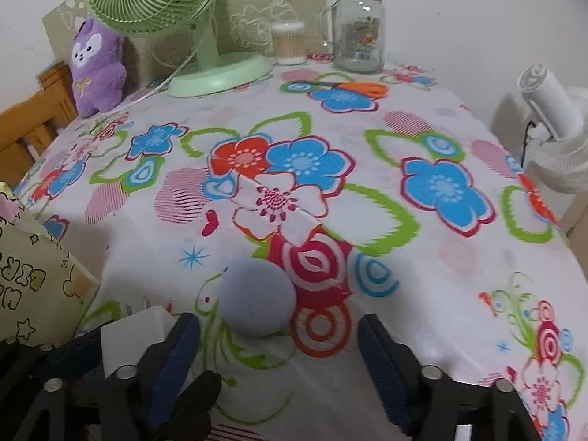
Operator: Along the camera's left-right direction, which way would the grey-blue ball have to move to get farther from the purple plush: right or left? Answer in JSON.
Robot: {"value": "right"}
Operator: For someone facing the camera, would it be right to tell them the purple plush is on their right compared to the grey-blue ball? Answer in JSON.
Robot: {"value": "yes"}
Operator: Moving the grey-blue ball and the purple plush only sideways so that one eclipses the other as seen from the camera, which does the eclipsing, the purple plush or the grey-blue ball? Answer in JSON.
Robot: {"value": "the grey-blue ball"}
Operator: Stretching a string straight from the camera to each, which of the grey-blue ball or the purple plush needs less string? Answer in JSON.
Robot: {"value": "the grey-blue ball"}
